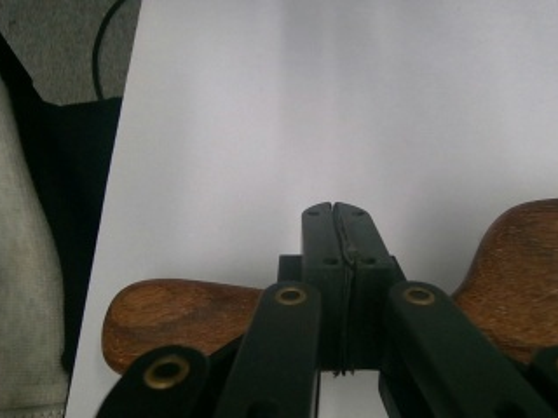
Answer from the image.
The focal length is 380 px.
Give me the depth of the surface at column 215, row 392. Answer in a sentence. The depth of the surface at column 215, row 392 is 5.8 centimetres.
Hey, which is nearer the camera, the surface at column 47, row 272 or the surface at column 138, row 39? Answer in a sentence. From the camera's viewpoint, the closer of the surface at column 47, row 272 and the surface at column 138, row 39 is the surface at column 138, row 39.
Depth of the surface at column 40, row 258 from the viewer? Answer in a sentence. The surface at column 40, row 258 lies at roughly 19.4 centimetres from the camera.
Camera distance of the surface at column 506, row 171? Answer in a sentence. The distance from the camera to the surface at column 506, row 171 is 14.4 centimetres.
